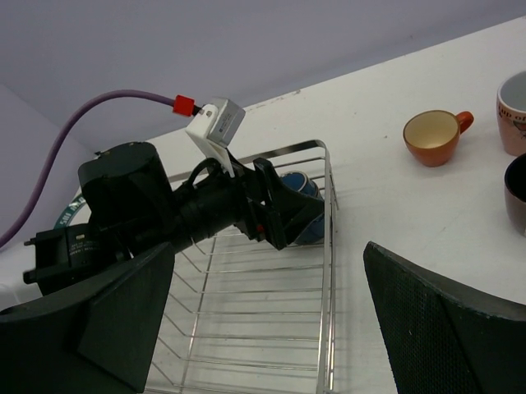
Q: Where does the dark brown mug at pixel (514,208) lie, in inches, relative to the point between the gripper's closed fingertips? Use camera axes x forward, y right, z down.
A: (6.1, 9.2, -0.4)
